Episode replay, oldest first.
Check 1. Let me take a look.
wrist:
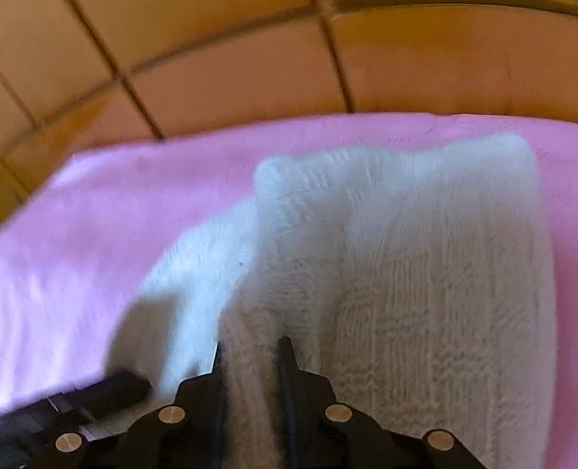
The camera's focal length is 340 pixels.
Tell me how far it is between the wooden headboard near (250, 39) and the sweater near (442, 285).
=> around 414 mm
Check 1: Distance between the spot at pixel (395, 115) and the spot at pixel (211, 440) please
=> around 416 mm
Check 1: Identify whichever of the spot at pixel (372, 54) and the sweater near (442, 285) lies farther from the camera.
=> the spot at pixel (372, 54)
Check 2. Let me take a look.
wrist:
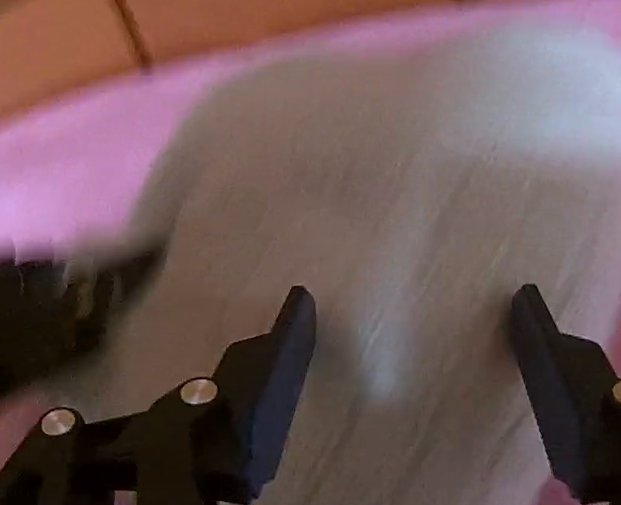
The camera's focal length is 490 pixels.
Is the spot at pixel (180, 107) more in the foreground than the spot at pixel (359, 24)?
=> yes
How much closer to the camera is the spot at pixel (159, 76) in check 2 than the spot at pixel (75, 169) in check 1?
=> 189 mm
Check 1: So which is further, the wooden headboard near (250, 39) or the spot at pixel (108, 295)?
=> the wooden headboard near (250, 39)
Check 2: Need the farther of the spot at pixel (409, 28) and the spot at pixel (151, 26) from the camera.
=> the spot at pixel (151, 26)
